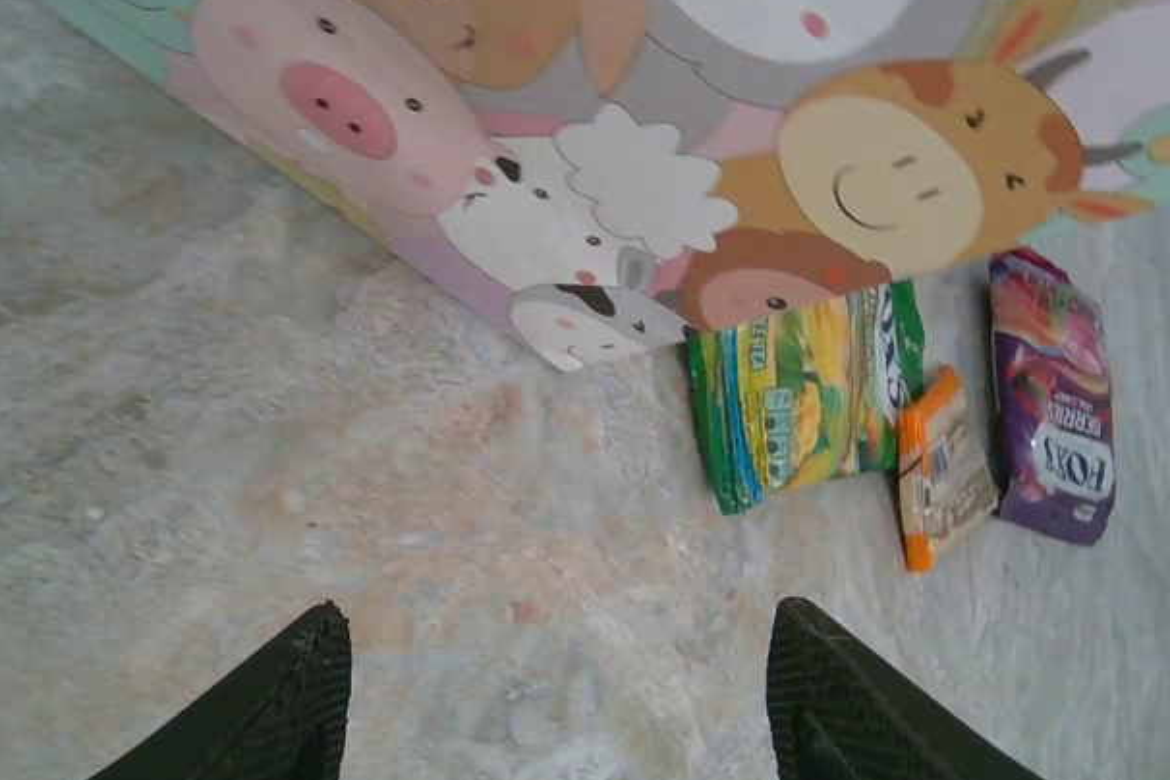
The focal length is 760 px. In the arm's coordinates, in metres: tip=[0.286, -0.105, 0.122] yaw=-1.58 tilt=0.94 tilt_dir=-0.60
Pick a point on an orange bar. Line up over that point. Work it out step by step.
Orange bar: pixel (943, 470)
Where the gripper would land: (272, 611)
Gap right in the image ≈ 0.292 m
Gap up in the image ≈ 0.056 m
Image right, in the arm's axes = (cos(yaw), sin(yaw)) = (cos(-1.58), sin(-1.58)) = (-0.009, -1.000)
Image up, in the arm's axes = (-sin(yaw), cos(yaw)) = (1.000, -0.009)
Move = gap right · image right + gap up · image up = 0.292 · (-0.009, -1.000) + 0.056 · (1.000, -0.009) = (0.053, -0.293) m
New position = tip + move = (0.286, -0.105) + (0.053, -0.293) = (0.339, -0.398) m
Distance to move = √(0.053² + (-0.293)²) = 0.298 m
Lined up already (within 0.02 m)? 0.298 ≥ 0.02, so no
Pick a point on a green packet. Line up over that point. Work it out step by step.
Green packet: pixel (794, 398)
Where the gripper would land: (272, 611)
Gap right in the image ≈ 0.172 m
Gap up in the image ≈ 0.071 m
Image right, in the arm's axes = (cos(yaw), sin(yaw)) = (cos(-1.58), sin(-1.58)) = (-0.009, -1.000)
Image up, in the arm's axes = (-sin(yaw), cos(yaw)) = (1.000, -0.009)
Move = gap right · image right + gap up · image up = 0.172 · (-0.009, -1.000) + 0.071 · (1.000, -0.009) = (0.069, -0.173) m
New position = tip + move = (0.286, -0.105) + (0.069, -0.173) = (0.355, -0.278) m
Distance to move = √(0.069² + (-0.173)²) = 0.186 m
Lined up already (within 0.02 m)? 0.186 ≥ 0.02, so no
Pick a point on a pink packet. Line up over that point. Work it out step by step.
Pink packet: pixel (1055, 398)
Where the gripper would land: (272, 611)
Gap right in the image ≈ 0.428 m
Gap up in the image ≈ 0.107 m
Image right, in the arm's axes = (cos(yaw), sin(yaw)) = (cos(-1.58), sin(-1.58)) = (-0.009, -1.000)
Image up, in the arm's axes = (-sin(yaw), cos(yaw)) = (1.000, -0.009)
Move = gap right · image right + gap up · image up = 0.428 · (-0.009, -1.000) + 0.107 · (1.000, -0.009) = (0.103, -0.429) m
New position = tip + move = (0.286, -0.105) + (0.103, -0.429) = (0.389, -0.534) m
Distance to move = √(0.103² + (-0.429)²) = 0.441 m
Lined up already (within 0.02 m)? 0.441 ≥ 0.02, so no
